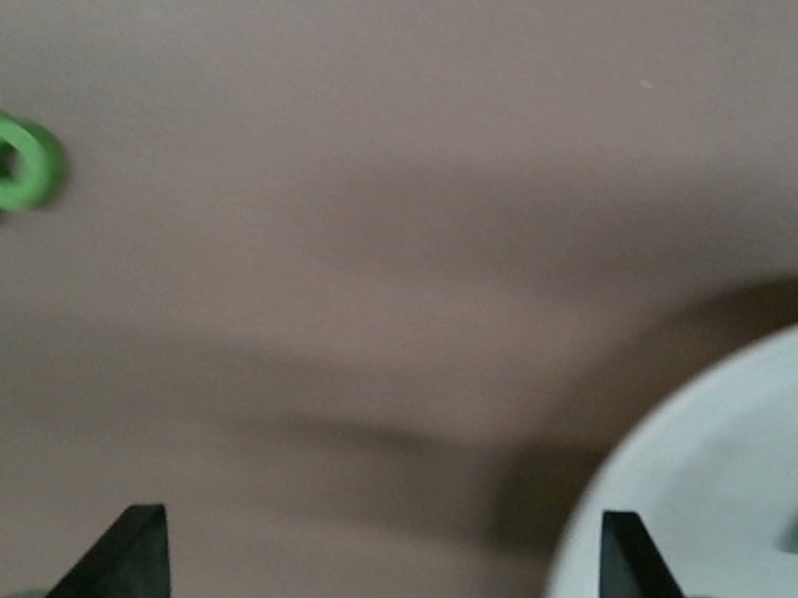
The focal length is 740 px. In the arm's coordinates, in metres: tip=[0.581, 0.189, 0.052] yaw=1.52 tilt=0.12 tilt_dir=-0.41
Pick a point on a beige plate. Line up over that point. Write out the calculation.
Beige plate: pixel (663, 427)
Where the gripper would land: (409, 413)
Offset right in the picture: about 0.069 m
Offset up in the picture: about 0.007 m
Picture right, in the arm's axes = (cos(yaw), sin(yaw)) = (cos(1.52), sin(1.52)) = (0.051, 0.999)
Picture up, in the arm's axes = (-sin(yaw), cos(yaw)) = (-0.999, 0.051)
Move = offset right * picture right + offset up * picture up = 0.069 * (0.051, 0.999) + 0.007 * (-0.999, 0.051) = (-0.003, 0.069) m
Goal = tip + move = (0.581, 0.189) + (-0.003, 0.069) = (0.578, 0.258) m
Distance to move = sqrt((-0.003)^2 + 0.069^2) = 0.069 m
Lined up before the move (within 0.02 m)? 0.069 >= 0.02, so no
